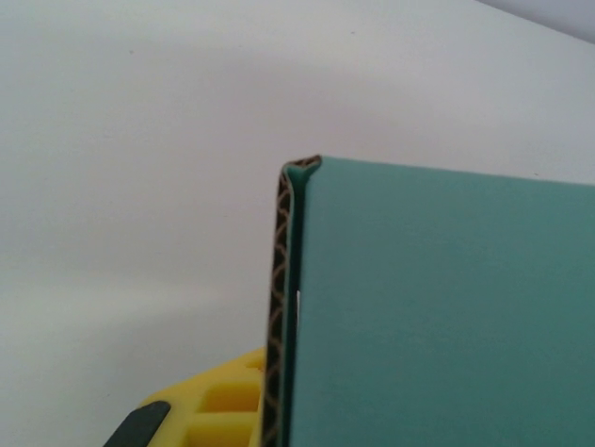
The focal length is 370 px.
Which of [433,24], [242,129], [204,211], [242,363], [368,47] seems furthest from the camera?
[433,24]

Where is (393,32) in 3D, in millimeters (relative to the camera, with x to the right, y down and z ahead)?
(96, -189, 365)

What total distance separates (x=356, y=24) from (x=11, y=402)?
1.222 feet

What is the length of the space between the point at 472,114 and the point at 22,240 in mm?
390

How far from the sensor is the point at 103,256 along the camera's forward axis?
197 mm

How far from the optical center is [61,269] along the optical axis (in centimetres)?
18.7

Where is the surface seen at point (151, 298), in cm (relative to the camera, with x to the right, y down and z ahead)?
(-8.0, 4.1, 20.0)

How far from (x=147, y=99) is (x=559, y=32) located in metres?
0.582

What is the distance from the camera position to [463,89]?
1.259 feet

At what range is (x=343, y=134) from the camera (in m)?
0.295

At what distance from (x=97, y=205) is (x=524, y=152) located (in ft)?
1.340

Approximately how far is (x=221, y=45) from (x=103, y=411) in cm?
24.6

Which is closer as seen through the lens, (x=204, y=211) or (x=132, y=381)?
(x=132, y=381)

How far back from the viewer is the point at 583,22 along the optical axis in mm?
510

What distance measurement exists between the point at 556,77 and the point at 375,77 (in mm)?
310

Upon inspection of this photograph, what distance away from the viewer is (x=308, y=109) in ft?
0.948

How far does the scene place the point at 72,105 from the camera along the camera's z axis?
8.46 inches

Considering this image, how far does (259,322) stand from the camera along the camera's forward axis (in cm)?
22.0

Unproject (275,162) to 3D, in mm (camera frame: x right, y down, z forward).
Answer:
(-16, -43, 261)

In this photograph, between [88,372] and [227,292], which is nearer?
[88,372]

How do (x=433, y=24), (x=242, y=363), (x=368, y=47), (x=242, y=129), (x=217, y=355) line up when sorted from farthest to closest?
1. (x=433, y=24)
2. (x=368, y=47)
3. (x=242, y=129)
4. (x=217, y=355)
5. (x=242, y=363)

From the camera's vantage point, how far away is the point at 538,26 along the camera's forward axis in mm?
501

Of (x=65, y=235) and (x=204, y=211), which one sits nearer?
(x=65, y=235)
